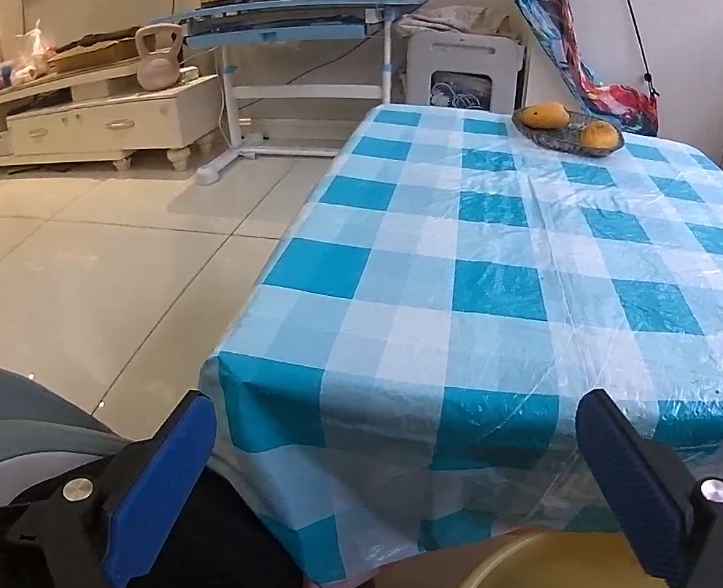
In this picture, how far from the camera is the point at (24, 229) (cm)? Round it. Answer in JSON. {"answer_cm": 126}
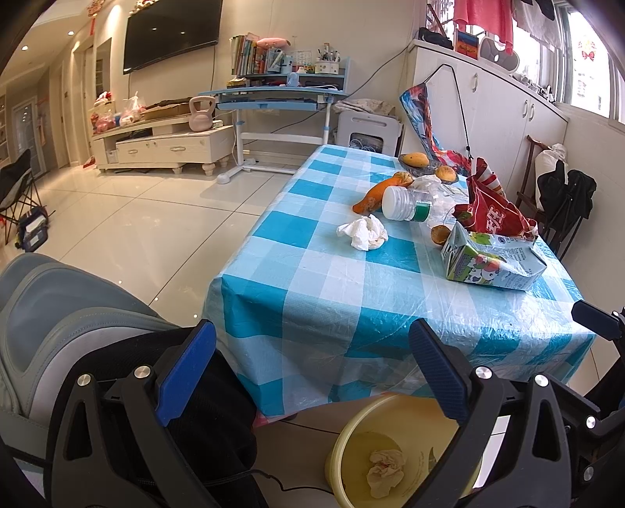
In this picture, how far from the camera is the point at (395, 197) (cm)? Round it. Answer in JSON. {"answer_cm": 25}
